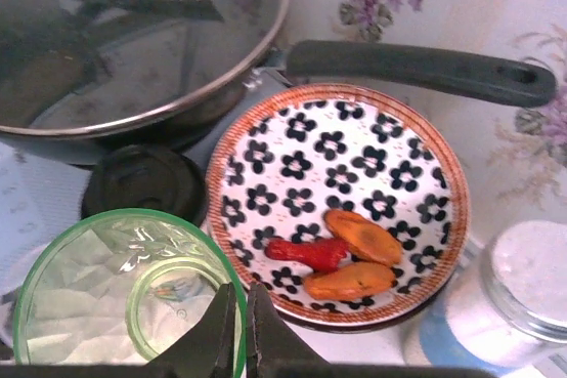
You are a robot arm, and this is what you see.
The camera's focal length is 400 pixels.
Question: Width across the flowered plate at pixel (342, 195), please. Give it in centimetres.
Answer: 19.5

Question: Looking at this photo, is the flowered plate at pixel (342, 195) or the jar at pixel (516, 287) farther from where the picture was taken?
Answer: flowered plate

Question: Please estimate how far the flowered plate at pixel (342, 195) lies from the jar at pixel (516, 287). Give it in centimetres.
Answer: 17.8

